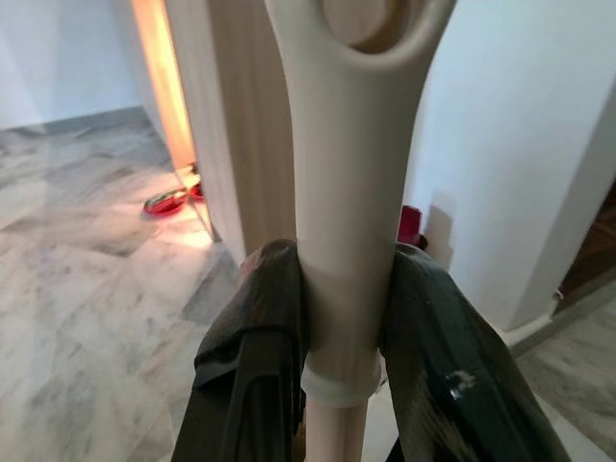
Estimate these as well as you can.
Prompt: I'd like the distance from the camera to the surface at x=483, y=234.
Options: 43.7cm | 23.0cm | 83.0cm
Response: 83.0cm

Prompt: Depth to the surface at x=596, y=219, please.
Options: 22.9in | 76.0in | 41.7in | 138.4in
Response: 41.7in

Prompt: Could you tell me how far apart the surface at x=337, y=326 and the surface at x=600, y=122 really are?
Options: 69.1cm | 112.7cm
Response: 69.1cm

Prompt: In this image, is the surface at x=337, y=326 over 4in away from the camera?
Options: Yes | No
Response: No

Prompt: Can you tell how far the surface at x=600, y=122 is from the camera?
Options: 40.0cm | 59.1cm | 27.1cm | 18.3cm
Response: 59.1cm

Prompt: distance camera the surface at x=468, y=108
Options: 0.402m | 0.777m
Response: 0.777m

